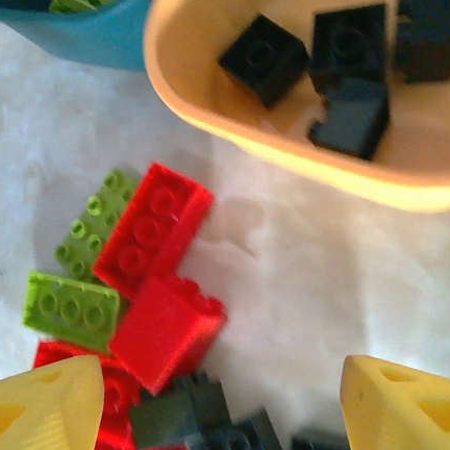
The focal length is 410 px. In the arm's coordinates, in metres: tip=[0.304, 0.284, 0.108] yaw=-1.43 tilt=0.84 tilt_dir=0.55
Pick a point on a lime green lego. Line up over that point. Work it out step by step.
Lime green lego: at (77, 253)
Spot straight below the gripper: (309, 363)
Offset right in the image ~ -0.121 m
Offset up in the image ~ 0.057 m
Image right, in the arm's axes = (cos(yaw), sin(yaw)) = (cos(-1.43), sin(-1.43)) = (0.140, -0.990)
Image up, in the arm's axes = (-sin(yaw), cos(yaw)) = (0.990, 0.140)
Move = offset right * image right + offset up * image up = -0.121 * (0.140, -0.990) + 0.057 * (0.990, 0.140) = (0.039, 0.128) m
New position = tip + move = (0.304, 0.284) + (0.039, 0.128) = (0.343, 0.412) m
Distance to move = sqrt(0.039**2 + 0.128**2) = 0.134 m
Lined up to begin with (within 0.02 m)? 0.134 >= 0.02, so no
